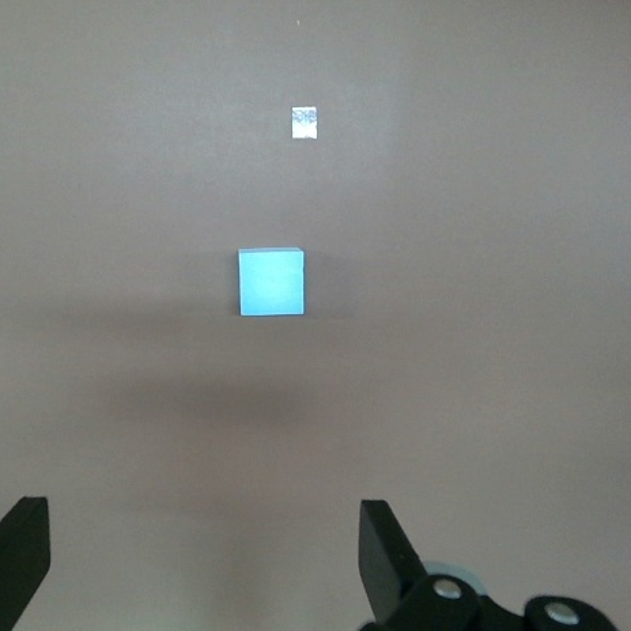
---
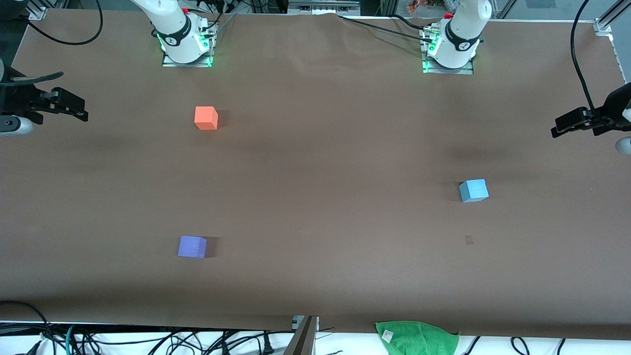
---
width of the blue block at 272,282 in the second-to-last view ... 64 mm.
